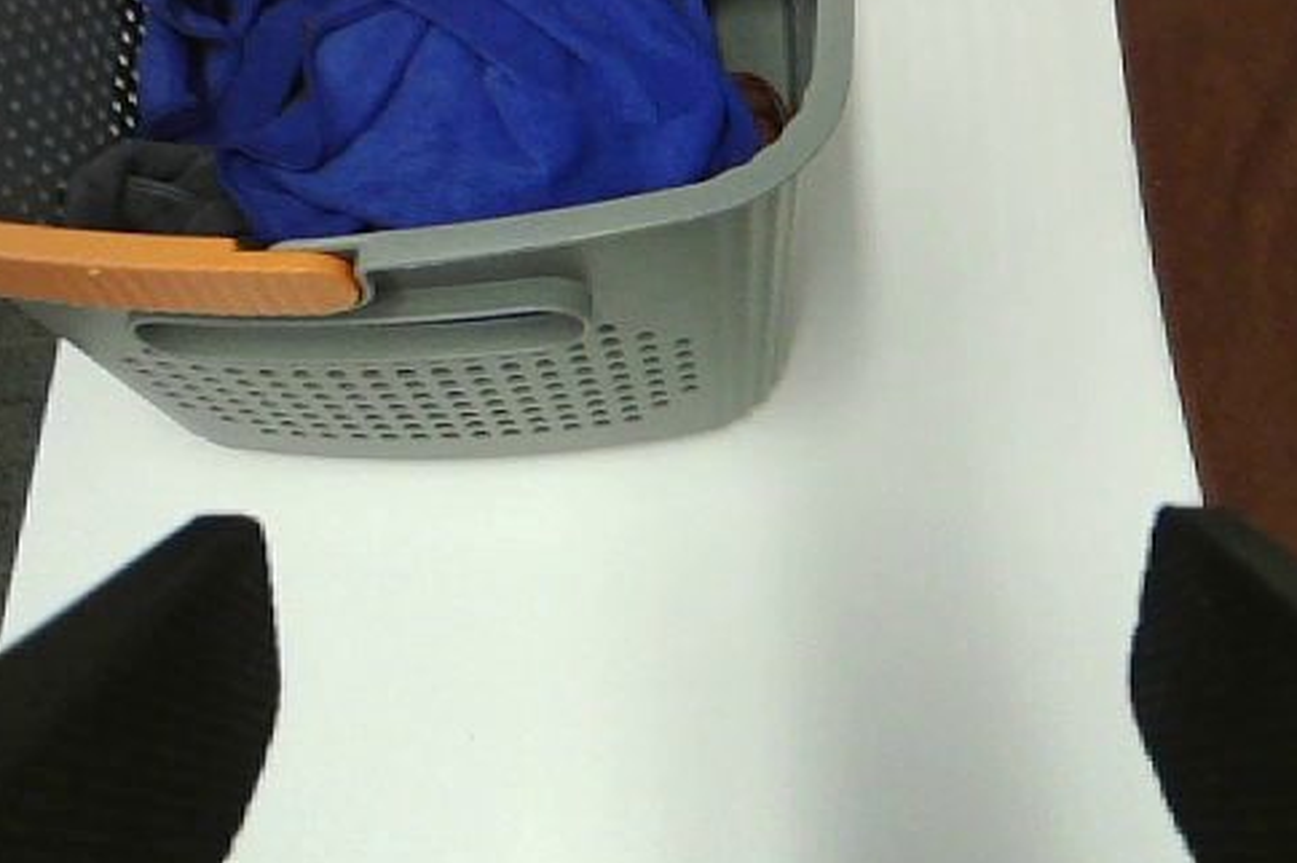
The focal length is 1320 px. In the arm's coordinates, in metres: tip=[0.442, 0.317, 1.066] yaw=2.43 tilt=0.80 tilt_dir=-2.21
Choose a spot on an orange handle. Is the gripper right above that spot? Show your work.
Orange handle: at (14, 250)
Spot straight below the gripper: (753, 798)
Gap right in the picture: about -0.165 m
Gap up in the picture: about 0.105 m
Picture right, in the arm's axes = (cos(yaw), sin(yaw)) = (cos(2.43), sin(2.43)) = (-0.757, 0.653)
Picture up, in the arm's axes = (-sin(yaw), cos(yaw)) = (-0.653, -0.757)
Move = gap right * picture right + gap up * picture up = -0.165 * (-0.757, 0.653) + 0.105 * (-0.653, -0.757) = (0.056, -0.187) m
Target = tip + move = (0.442, 0.317) + (0.056, -0.187) = (0.498, 0.130) m
Distance to move = sqrt(0.056^2 + (-0.187)^2) = 0.195 m
Lined up (within 0.02 m)? 0.195 >= 0.02, so no
